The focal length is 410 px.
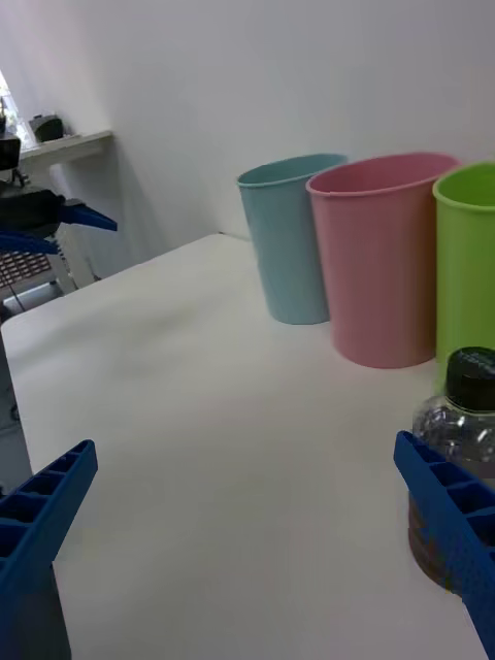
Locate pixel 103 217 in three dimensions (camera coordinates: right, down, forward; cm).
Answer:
(-19.1, -15.9, 55.4)

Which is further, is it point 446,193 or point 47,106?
point 47,106

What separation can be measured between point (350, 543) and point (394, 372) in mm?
227

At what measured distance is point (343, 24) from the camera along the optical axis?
583 millimetres

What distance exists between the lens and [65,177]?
2327mm

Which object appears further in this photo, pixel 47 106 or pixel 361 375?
pixel 47 106

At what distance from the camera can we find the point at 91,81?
1429 mm

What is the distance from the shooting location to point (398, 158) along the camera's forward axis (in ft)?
1.65

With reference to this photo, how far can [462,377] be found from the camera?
20.7 cm

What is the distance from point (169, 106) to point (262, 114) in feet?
1.32

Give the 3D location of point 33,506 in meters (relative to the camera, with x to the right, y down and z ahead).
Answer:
(-0.057, 0.048, 0.110)

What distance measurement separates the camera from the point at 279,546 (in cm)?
34.0

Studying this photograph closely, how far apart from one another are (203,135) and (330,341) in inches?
27.62

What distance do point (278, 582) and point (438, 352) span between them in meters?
0.27

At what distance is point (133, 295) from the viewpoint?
88.8cm

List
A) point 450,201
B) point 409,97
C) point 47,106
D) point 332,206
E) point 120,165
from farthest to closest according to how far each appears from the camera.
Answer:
point 47,106 > point 120,165 > point 409,97 > point 332,206 > point 450,201

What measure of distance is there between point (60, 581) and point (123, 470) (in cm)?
12.1

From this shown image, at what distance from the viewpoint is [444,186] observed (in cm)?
37.0

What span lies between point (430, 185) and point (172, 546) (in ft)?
1.33

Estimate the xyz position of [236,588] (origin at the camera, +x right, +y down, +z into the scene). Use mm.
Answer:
(-5, 202, 317)

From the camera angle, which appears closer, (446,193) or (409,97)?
(446,193)

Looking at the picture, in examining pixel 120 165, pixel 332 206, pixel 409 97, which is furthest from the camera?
pixel 120 165

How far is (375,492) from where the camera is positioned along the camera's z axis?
36.2cm
